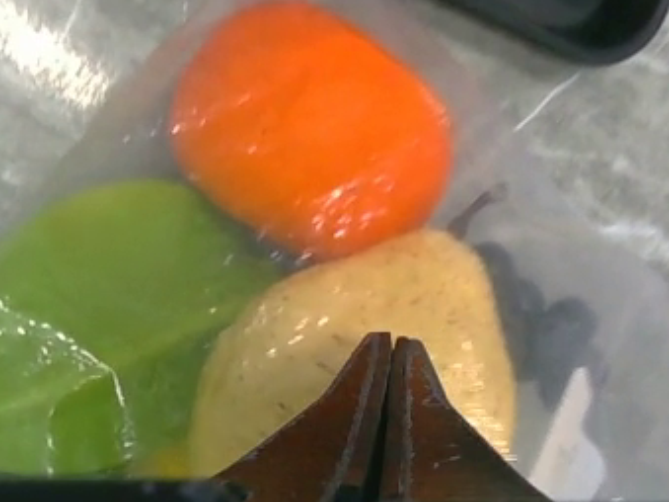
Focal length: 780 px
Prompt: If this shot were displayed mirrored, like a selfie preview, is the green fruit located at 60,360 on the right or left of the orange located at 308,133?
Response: right

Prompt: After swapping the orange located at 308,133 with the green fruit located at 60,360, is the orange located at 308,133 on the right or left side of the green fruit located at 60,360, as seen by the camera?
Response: left

